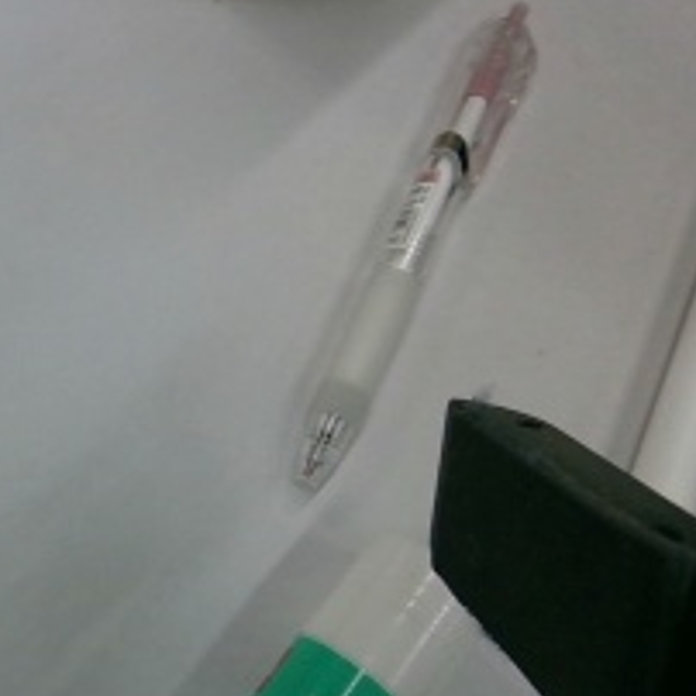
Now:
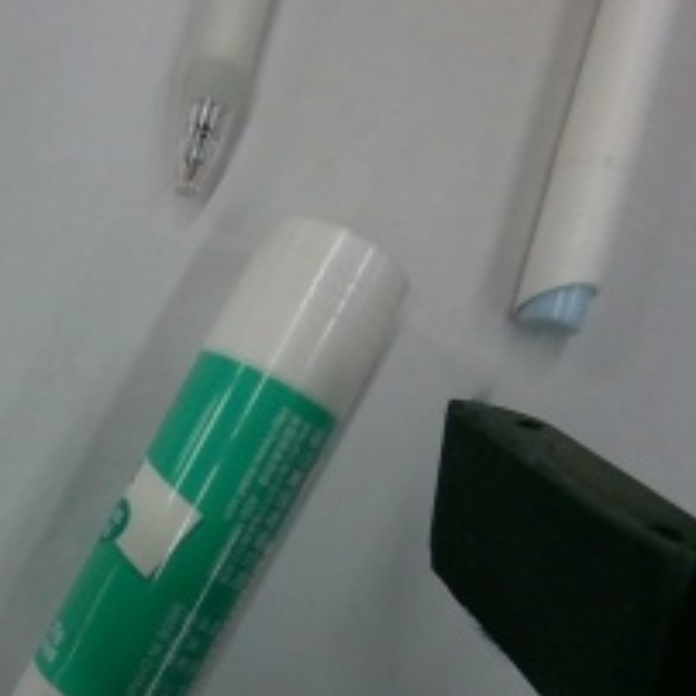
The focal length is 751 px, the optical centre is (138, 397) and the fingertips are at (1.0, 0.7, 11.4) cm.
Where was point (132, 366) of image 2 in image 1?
[226, 628]
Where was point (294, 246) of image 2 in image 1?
[396, 561]
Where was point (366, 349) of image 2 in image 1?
[451, 664]
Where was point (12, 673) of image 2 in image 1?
out of view
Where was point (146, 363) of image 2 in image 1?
[240, 627]
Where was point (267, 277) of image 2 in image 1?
[373, 583]
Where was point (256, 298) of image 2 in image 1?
[358, 598]
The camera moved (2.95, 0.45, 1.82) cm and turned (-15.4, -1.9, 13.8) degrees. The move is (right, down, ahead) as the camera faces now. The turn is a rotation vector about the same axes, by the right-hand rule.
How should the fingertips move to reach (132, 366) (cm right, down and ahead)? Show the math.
In image 1: (226, 628)
Lens distortion: small
With the camera's turn undone = (226, 628) rotated by (15.4, 1.9, -13.8) degrees = (274, 393)
Disparity in x = 274 - 132 = 142 px
Pixels from centre = 274 - 138 = 136 px
Depth = (focal length * move right - pixels from centre * move ahead) / disparity = (751 * 2.95 - 136 * 1.82) / 142 = (2215.45 - 247.52) / 142 = 1967.93 / 142 = 13.9 cm
Right of the camera = (x - centre x) * depth / focal length = (132 - 138) * 13.9 / 751 = -0.1 cm
Down from the camera = (y - centre y) * depth / focal length = (366 - 397) * 13.9 / 751 = -0.6 cm
From the fingertips = (right, down, depth) - fingertips = (-0.1, -0.6, 13.9) - (1.0, 0.7, 11.4) = (-1.1, -1.3, 2.5) cm
Would the fingertips close on that exact spot? no
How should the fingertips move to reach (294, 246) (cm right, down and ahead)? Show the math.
In image 1: (396, 561)
Lens distortion: small
With the camera's turn undone = (396, 561) rotated by (15.4, 1.9, -13.8) degrees = (429, 290)
Disparity in x = 429 - 294 = 135 px
Pixels from centre = 429 - 138 = 291 px
Depth = (focal length * move right - pixels from centre * move ahead) / disparity = (751 * 2.95 - 291 * 1.82) / 135 = (2215.45 - 529.62) / 135 = 1685.83 / 135 = 12.5 cm
Right of the camera = (x - centre x) * depth / focal length = (294 - 138) * 12.5 / 751 = 2.6 cm
Down from the camera = (y - centre y) * depth / focal length = (246 - 397) * 12.5 / 751 = -2.5 cm
From the fingertips = (right, down, depth) - fingertips = (2.6, -2.5, 12.5) - (1.0, 0.7, 11.4) = (1.6, -3.2, 1.1) cm
Would the fingertips close on that exact spot? no
